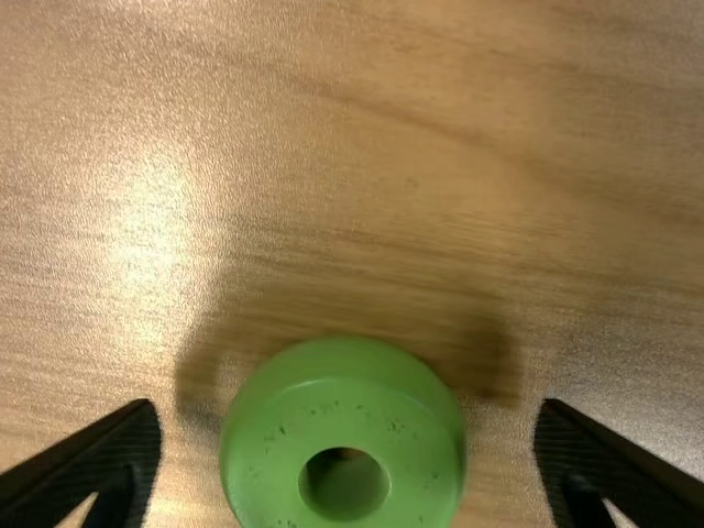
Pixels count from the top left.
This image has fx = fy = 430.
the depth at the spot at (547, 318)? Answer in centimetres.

9.6 centimetres or so.

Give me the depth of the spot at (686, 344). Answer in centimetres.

Approximately 9.7 centimetres.

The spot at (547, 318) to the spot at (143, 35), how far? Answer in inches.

4.1 inches

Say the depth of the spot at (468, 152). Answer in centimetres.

Looks like 8.7 centimetres.

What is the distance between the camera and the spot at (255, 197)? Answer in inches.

3.6 inches, roughly.

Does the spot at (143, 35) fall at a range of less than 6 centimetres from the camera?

No.

